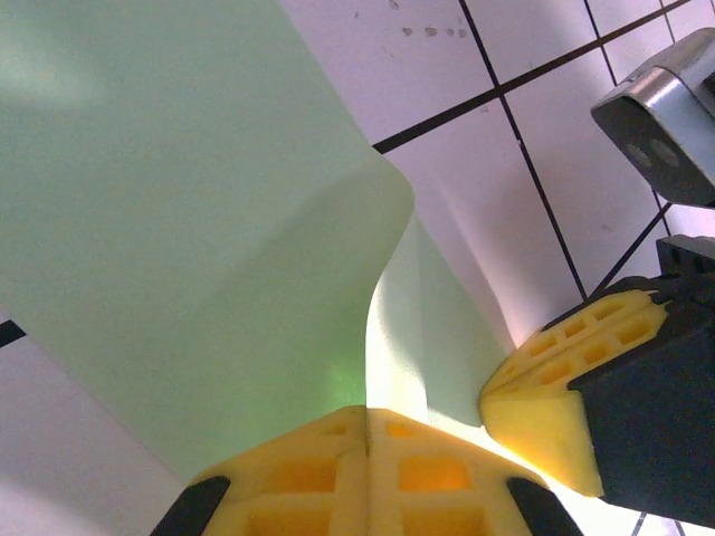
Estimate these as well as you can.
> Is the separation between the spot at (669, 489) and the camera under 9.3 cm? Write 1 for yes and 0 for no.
0
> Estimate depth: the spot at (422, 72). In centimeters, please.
about 15.4 cm
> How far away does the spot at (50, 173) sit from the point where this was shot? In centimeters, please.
about 9.1 cm
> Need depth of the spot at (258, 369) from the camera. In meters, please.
about 0.111 m
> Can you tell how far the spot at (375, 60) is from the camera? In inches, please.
about 5.6 in
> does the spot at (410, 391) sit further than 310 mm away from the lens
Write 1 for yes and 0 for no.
0
